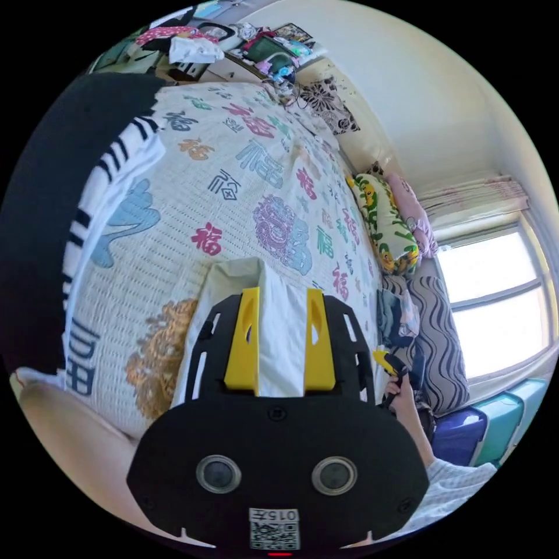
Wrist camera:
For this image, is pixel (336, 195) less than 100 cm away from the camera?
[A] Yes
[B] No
[A] Yes
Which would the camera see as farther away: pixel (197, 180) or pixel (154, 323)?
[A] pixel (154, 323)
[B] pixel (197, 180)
[B] pixel (197, 180)
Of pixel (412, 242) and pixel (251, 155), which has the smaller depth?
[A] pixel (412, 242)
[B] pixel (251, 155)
[B] pixel (251, 155)
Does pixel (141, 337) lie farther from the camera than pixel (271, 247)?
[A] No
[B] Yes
[A] No
